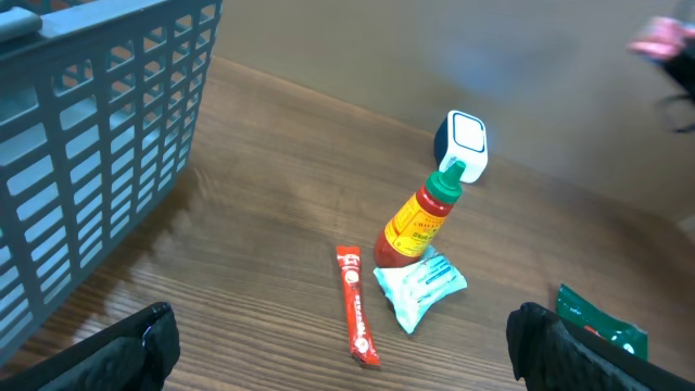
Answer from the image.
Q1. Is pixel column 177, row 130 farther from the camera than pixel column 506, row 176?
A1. no

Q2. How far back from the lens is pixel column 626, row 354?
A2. It's roughly 65 mm from the lens.

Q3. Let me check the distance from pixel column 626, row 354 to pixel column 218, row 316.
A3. That's roughly 364 mm.

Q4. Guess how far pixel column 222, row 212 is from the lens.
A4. About 454 mm from the camera.

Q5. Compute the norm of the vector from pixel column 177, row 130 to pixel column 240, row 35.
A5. Estimated: 414 mm.

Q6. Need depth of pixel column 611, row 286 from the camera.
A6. Roughly 645 mm.

